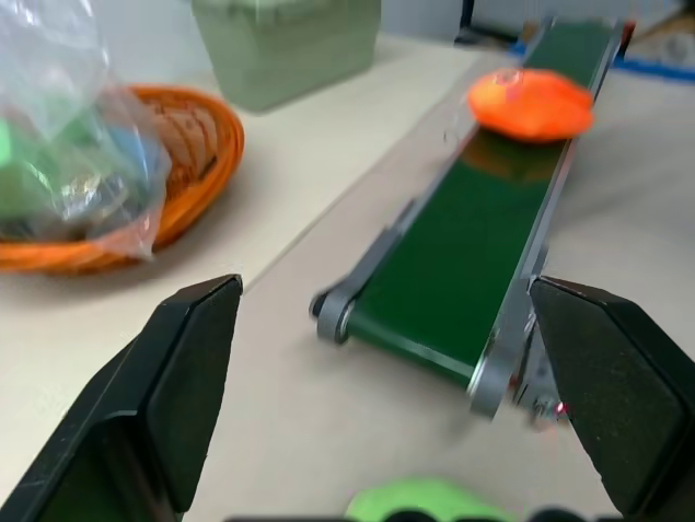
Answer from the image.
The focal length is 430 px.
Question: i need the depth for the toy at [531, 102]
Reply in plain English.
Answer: The camera sees the toy at [531, 102] at a depth of 37.3 centimetres.

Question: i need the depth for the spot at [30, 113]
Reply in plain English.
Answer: The camera sees the spot at [30, 113] at a depth of 30.9 centimetres.

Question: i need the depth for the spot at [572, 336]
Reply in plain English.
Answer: The camera sees the spot at [572, 336] at a depth of 8.4 centimetres.

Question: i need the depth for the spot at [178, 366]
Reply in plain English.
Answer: The camera sees the spot at [178, 366] at a depth of 6.6 centimetres.

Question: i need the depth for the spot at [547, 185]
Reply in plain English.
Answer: The camera sees the spot at [547, 185] at a depth of 35.1 centimetres.

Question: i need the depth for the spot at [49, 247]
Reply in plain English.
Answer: The camera sees the spot at [49, 247] at a depth of 31.0 centimetres.

